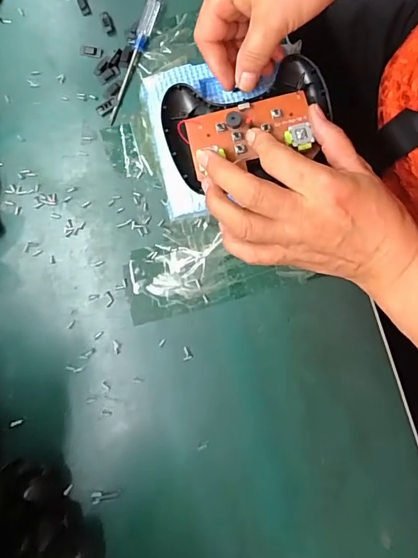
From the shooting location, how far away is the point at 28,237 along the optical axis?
36.0cm

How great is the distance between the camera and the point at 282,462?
0.353 meters

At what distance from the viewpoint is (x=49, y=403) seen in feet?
1.206

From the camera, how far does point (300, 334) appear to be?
34.0 centimetres

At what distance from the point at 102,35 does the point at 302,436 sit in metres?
0.353

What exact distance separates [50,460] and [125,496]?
0.190ft

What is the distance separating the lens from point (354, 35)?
40.2 centimetres

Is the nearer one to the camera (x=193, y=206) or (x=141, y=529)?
(x=193, y=206)

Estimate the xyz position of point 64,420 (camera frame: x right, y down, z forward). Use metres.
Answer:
(-0.100, 0.087, 0.368)

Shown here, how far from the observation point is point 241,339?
34.4cm

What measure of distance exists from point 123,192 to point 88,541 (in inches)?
8.98

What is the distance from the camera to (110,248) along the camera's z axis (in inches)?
13.81

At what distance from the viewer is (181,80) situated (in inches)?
12.44

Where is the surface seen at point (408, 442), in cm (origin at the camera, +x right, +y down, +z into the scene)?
(13.9, 10.1, 33.6)

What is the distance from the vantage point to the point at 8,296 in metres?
0.366

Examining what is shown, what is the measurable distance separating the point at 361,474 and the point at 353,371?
0.209 feet

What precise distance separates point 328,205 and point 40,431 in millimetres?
263

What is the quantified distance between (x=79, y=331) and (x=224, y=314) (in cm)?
10.9

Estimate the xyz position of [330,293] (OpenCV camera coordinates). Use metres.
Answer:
(0.091, 0.003, 0.330)
